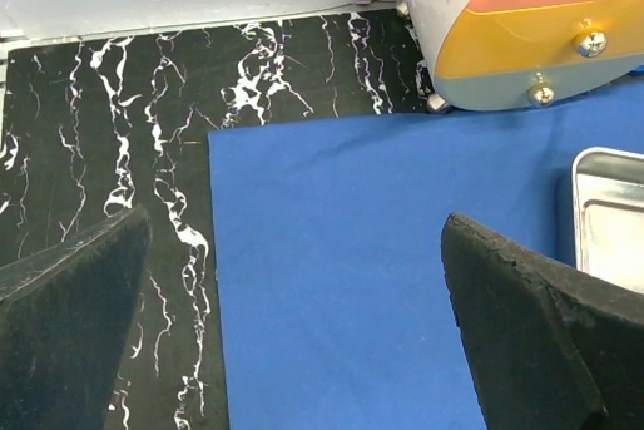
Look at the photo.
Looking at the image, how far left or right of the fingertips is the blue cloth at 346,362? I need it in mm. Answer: That's 40 mm to the right.
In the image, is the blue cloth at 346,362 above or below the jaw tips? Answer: The blue cloth at 346,362 appears below the jaw tips in the image.
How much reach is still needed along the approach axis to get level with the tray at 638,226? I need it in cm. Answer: The tray at 638,226: 16.7 cm.
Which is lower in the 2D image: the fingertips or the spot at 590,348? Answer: The spot at 590,348 is lower in the 2D image.
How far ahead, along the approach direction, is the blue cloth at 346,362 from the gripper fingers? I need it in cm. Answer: It's 4.9 cm.
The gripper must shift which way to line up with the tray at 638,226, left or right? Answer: I'd say right.
